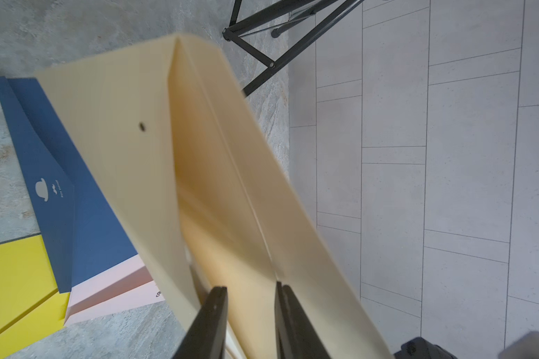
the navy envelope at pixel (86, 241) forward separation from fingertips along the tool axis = 14.8 centimeters
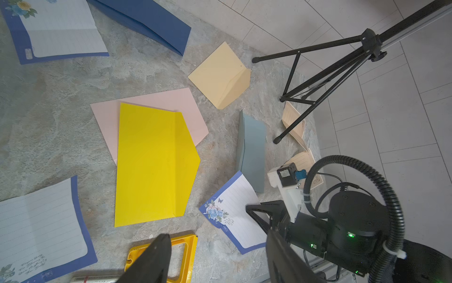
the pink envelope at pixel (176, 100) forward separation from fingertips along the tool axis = 33.5 centimeters
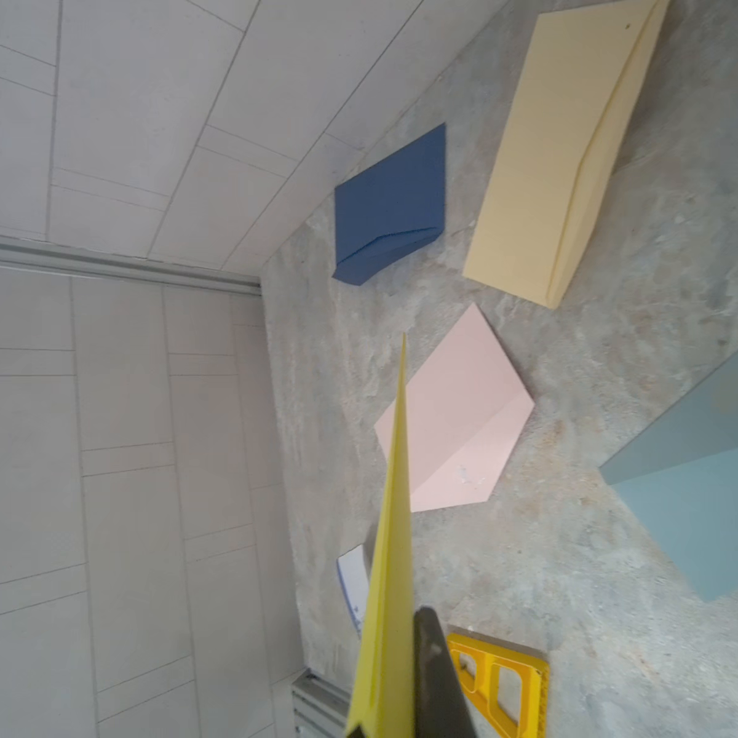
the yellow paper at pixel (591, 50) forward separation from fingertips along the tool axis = 37.0 centimeters
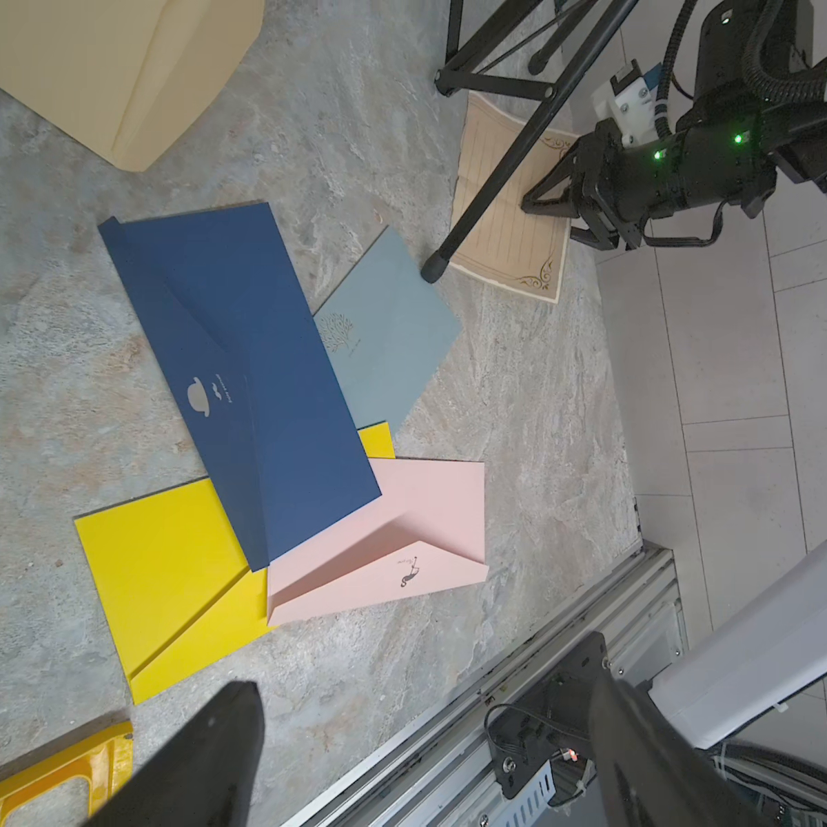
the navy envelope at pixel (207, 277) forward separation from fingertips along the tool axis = 25.6 centimeters
